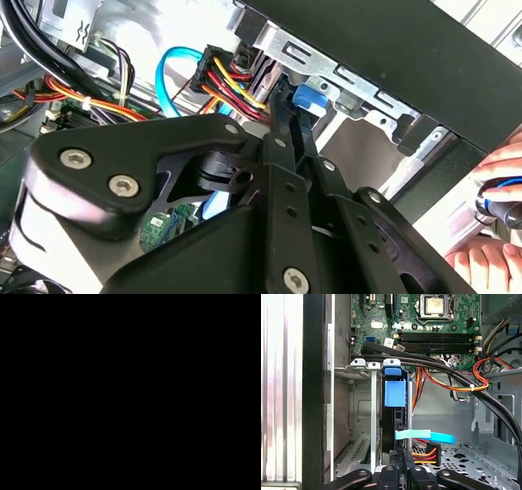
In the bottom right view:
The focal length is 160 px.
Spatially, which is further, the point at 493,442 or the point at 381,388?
the point at 493,442

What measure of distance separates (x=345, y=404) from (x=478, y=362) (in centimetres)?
24.4

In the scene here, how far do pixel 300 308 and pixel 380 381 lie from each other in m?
0.276

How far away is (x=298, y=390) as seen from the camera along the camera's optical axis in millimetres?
320

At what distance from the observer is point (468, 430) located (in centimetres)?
32.1

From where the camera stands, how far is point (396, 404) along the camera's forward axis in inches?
6.38

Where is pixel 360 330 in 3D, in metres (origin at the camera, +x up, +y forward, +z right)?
(0.120, 0.301, -0.059)

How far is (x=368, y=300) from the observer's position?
0.974 feet

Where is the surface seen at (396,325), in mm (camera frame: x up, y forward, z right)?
(128, 302, 8)

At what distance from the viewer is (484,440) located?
0.290 meters

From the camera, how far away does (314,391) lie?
0.475 ft

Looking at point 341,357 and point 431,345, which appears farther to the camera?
point 431,345

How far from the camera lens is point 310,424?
0.145 m

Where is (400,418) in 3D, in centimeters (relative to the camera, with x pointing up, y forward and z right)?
(-2.5, 16.8, 0.9)

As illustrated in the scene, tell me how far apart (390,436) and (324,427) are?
6.5 cm

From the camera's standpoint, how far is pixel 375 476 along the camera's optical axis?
4.15 inches

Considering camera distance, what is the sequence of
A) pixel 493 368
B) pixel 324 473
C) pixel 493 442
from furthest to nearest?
pixel 493 368
pixel 493 442
pixel 324 473

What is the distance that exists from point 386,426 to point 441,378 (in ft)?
0.644

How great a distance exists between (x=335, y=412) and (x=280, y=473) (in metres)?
0.220

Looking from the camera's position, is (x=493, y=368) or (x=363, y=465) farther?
(x=493, y=368)

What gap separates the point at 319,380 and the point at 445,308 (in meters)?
0.270

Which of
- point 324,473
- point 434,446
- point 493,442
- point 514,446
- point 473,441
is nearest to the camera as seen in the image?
point 324,473

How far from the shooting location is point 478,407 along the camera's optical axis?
10.31 inches
